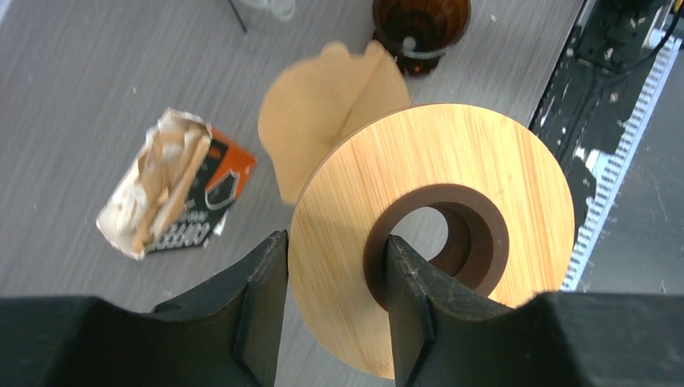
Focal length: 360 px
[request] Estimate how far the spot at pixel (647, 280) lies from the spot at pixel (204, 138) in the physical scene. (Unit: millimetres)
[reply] 542 mm.
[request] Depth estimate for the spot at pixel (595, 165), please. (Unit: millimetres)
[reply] 450 mm.
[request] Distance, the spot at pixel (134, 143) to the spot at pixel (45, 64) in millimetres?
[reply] 166 mm.
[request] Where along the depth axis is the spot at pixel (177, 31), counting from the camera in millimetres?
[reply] 476 mm.
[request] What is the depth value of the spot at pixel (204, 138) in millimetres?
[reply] 337 mm.
